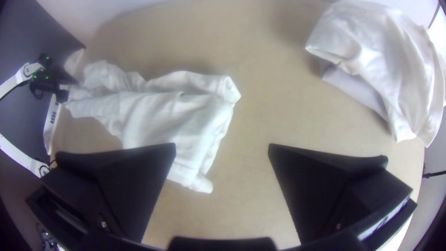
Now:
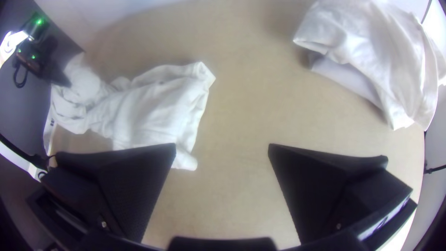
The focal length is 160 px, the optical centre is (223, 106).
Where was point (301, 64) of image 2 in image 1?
[312, 72]
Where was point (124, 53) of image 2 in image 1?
[127, 51]
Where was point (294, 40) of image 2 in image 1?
[306, 48]
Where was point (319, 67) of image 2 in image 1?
[330, 76]
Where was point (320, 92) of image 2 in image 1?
[330, 102]
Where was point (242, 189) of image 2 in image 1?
[250, 197]
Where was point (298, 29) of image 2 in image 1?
[310, 36]
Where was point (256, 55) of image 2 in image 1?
[266, 60]
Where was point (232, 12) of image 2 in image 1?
[240, 12]
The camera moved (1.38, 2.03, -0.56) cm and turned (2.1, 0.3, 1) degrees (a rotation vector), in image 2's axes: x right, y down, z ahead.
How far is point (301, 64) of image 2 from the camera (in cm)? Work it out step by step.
In image 1: (312, 72)
Lens distortion: too large to triangulate
Depth by eye ≈ 24.2 cm
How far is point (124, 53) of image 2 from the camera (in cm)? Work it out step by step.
In image 1: (127, 51)
Lens distortion: too large to triangulate
Depth by eye ≈ 39.6 cm
